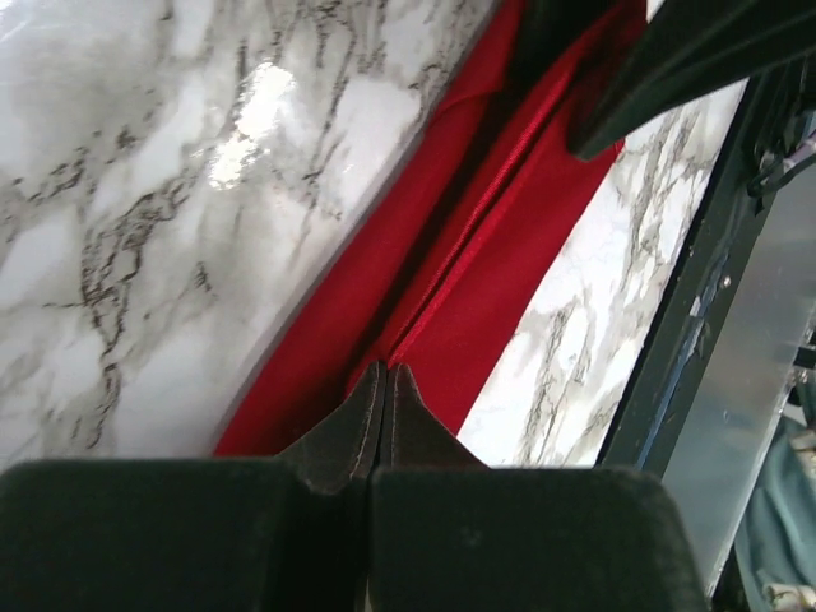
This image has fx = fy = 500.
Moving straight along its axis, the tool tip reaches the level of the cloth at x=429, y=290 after 26 mm.
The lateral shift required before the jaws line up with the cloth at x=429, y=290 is 12 mm right.
